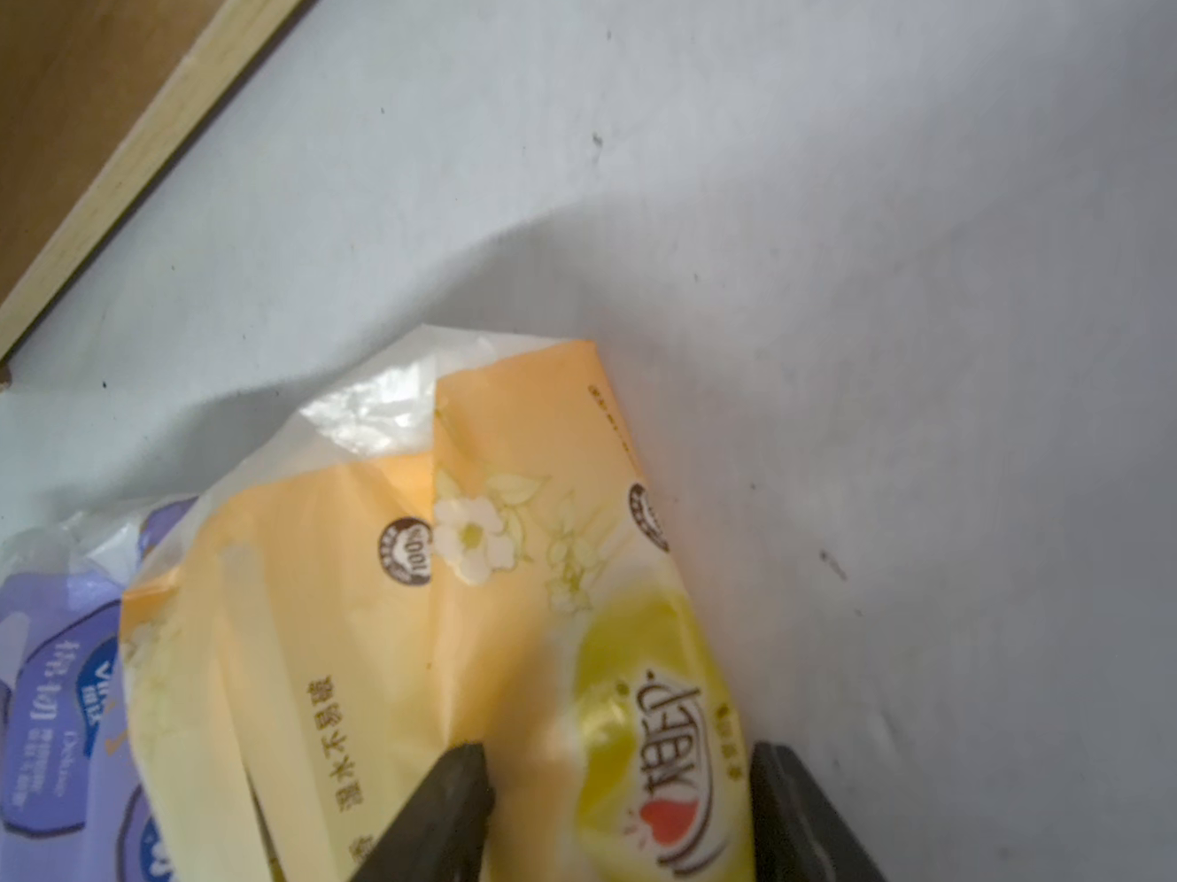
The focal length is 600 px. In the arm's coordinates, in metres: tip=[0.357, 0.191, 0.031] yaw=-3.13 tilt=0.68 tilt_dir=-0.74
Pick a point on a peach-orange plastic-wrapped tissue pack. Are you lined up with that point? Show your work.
Peach-orange plastic-wrapped tissue pack: pixel (507, 645)
Spot straight below the gripper: (624, 780)
Error right in the picture ≈ -0.006 m
Error up in the picture ≈ 0.025 m
Picture right, in the arm's axes = (cos(yaw), sin(yaw)) = (cos(-3.13), sin(-3.13)) = (-1.000, -0.012)
Picture up, in the arm's axes = (-sin(yaw), cos(yaw)) = (0.012, -1.000)
Move = error right · picture right + error up · picture up = -0.006 · (-1.000, -0.012) + 0.025 · (0.012, -1.000) = (0.006, -0.025) m
Goal = tip + move = (0.357, 0.191) + (0.006, -0.025) = (0.363, 0.166) m
Distance to move = √(0.006² + (-0.025)²) = 0.026 m
Lined up (within 0.02 m)? 0.026 ≥ 0.02, so no
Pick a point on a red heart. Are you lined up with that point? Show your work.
Red heart: pixel (660, 824)
Spot straight below the gripper: (624, 780)
Error right in the picture ≈ 0.015 m
Error up in the picture ≈ 0.006 m, after correcting for the viewing angle (in raw pixels, the point is below the landing spot)
Picture right, in the arm's axes = (cos(yaw), sin(yaw)) = (cos(-3.13), sin(-3.13)) = (-1.000, -0.012)
Picture up, in the arm's axes = (-sin(yaw), cos(yaw)) = (0.012, -1.000)
Move = error right · picture right + error up · picture up = 0.015 · (-1.000, -0.012) + 0.006 · (0.012, -1.000) = (-0.015, -0.006) m
Goal = tip + move = (0.357, 0.191) + (-0.015, -0.006) = (0.342, 0.185) m
Distance to move = √((-0.015)² + (-0.006)²) = 0.016 m
Lined up (within 0.02 m)? 0.016 < 0.02, so yes
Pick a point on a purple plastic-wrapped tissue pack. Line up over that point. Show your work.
Purple plastic-wrapped tissue pack: pixel (57, 738)
Spot straight below the gripper: (624, 780)
Error right in the picture ≈ -0.109 m
Error up in the picture ≈ -0.007 m, after correcting for the viewing angle (in raw pixels, the point is above the landing spot)
Picture right, in the arm's axes = (cos(yaw), sin(yaw)) = (cos(-3.13), sin(-3.13)) = (-1.000, -0.012)
Picture up, in the arm's axes = (-sin(yaw), cos(yaw)) = (0.012, -1.000)
Move = error right · picture right + error up · picture up = -0.109 · (-1.000, -0.012) + (-0.007) · (0.012, -1.000) = (0.109, 0.008) m
Goal = tip + move = (0.357, 0.191) + (0.109, 0.008) = (0.466, 0.199) m
Distance to move = √(0.109² + 0.008²) = 0.109 m
Lined up already (within 0.02 m)? 0.109 ≥ 0.02, so no
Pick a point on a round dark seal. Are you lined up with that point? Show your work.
Round dark seal: pixel (406, 553)
Spot straight below the gripper: (624, 780)
Error right in the picture ≈ -0.028 m
Error up in the picture ≈ 0.033 m
Picture right, in the arm's axes = (cos(yaw), sin(yaw)) = (cos(-3.13), sin(-3.13)) = (-1.000, -0.012)
Picture up, in the arm's axes = (-sin(yaw), cos(yaw)) = (0.012, -1.000)
Move = error right · picture right + error up · picture up = -0.028 · (-1.000, -0.012) + 0.033 · (0.012, -1.000) = (0.028, -0.033) m
Goal = tip + move = (0.357, 0.191) + (0.028, -0.033) = (0.385, 0.158) m
Distance to move = √(0.028² + (-0.033)²) = 0.043 m
Lined up (within 0.02 m)? 0.043 ≥ 0.02, so no
